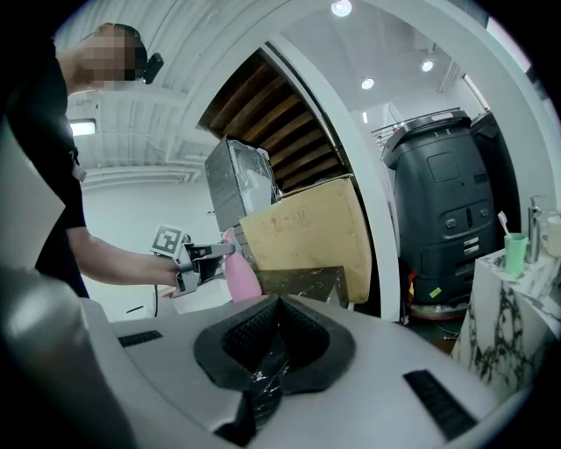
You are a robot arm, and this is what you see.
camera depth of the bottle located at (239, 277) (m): 0.33
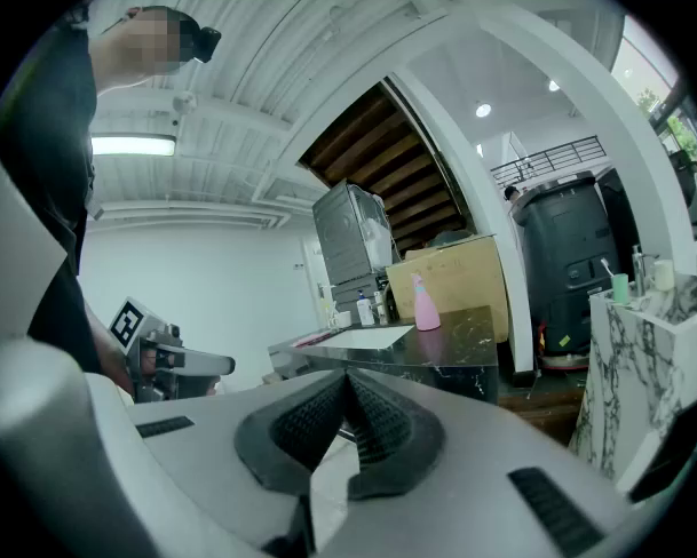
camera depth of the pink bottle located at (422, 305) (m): 0.57
